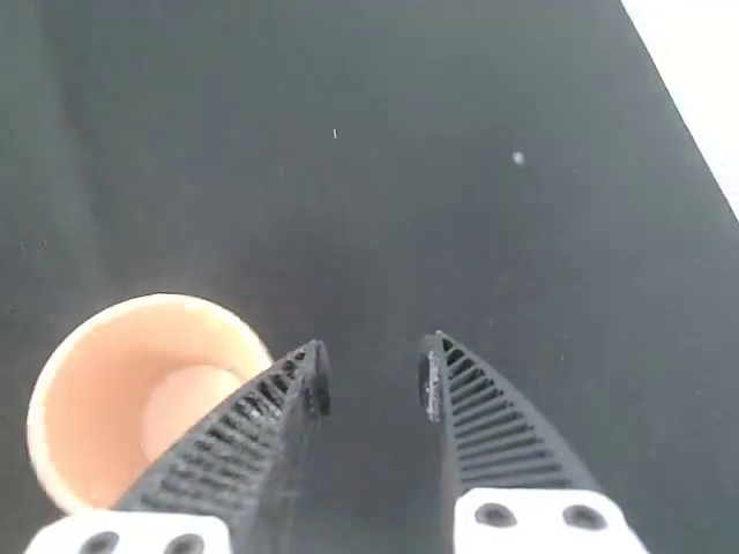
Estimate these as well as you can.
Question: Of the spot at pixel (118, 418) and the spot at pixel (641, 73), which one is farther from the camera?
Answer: the spot at pixel (641, 73)

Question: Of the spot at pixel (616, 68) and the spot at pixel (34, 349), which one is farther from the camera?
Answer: the spot at pixel (616, 68)

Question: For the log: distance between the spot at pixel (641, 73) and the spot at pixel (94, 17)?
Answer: 0.346 m

